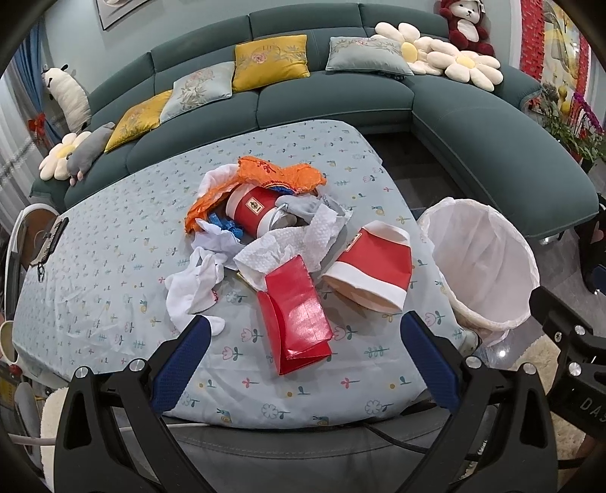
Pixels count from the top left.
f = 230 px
Operator: Please identify which of the spot at pixel 391,90 and the spot at pixel 199,220 is nearest the camera. Answer in a sentence.
Robot: The nearer to the camera, of the spot at pixel 391,90 and the spot at pixel 199,220, is the spot at pixel 199,220.
Operator: distance camera the spot at pixel 320,94
Use mm. Answer in a sentence.
Robot: The estimated depth of the spot at pixel 320,94 from the camera is 817 mm.
Operator: How far is the spot at pixel 314,354 from where the picture was taken? Use mm. Answer in a sentence.
Robot: From where the picture was taken, the spot at pixel 314,354 is about 194 mm away.
Operator: Kindly provide the distance between the spot at pixel 320,62 and the spot at pixel 426,218. Use mm. Answer in a sentence.
Robot: The straight-line distance between the spot at pixel 320,62 and the spot at pixel 426,218 is 1210 mm.
Operator: Where along the depth axis is the spot at pixel 441,318, counting from the camera? Use mm. Answer in a sentence.
Robot: The z-distance from the camera to the spot at pixel 441,318 is 206 mm.
Operator: I want to know how far the spot at pixel 320,62 is from the camera. Use mm. Answer in a sentence.
Robot: From where the picture was taken, the spot at pixel 320,62 is about 1016 mm away.
Operator: The spot at pixel 426,218 is how far from the camera? Use mm. Answer in a sentence.
Robot: The camera sees the spot at pixel 426,218 at a depth of 336 mm.
